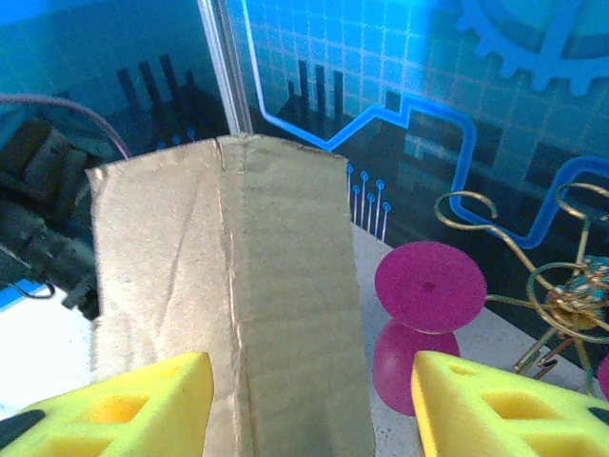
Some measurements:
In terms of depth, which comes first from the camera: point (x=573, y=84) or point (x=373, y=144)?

point (x=573, y=84)

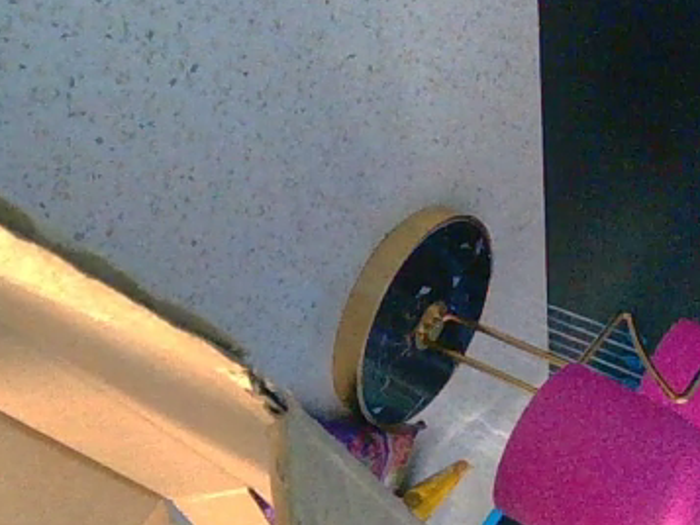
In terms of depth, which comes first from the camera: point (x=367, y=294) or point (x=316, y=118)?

point (x=316, y=118)

